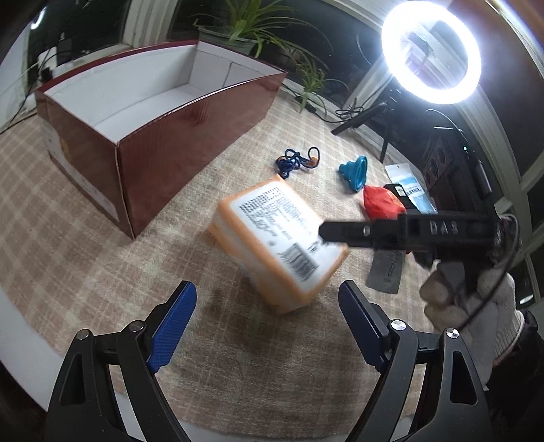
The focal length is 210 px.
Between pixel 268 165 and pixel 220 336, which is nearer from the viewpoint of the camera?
pixel 220 336

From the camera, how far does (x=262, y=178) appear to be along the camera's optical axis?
0.864 ft

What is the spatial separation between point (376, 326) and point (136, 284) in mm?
168

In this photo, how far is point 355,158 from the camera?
0.425 m

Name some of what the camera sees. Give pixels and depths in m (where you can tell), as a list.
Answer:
- tangled blue cord [289,162]
- beige checked desk [85,238]
- red cloth pouch [379,202]: 0.300 m
- open maroon cardboard box [190,136]: 0.154 m
- teal collapsible funnel [355,173]: 0.308 m

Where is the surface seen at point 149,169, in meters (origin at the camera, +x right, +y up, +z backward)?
(-0.082, 0.039, -0.124)

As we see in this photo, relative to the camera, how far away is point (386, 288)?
24.7 cm

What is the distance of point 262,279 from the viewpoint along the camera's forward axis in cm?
16.8

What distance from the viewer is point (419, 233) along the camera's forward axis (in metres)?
0.099

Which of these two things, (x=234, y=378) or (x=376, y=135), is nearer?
(x=234, y=378)

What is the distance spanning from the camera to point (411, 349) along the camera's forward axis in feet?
0.177

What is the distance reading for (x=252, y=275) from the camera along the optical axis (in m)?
0.177

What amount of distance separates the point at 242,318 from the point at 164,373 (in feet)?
0.272

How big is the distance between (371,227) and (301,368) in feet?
0.450

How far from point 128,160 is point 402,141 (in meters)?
0.757

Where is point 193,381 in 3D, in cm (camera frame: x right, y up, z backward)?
(-5.7, -11.9, -12.0)

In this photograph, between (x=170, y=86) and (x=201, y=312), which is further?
(x=170, y=86)

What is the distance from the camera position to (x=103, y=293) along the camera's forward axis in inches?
4.87
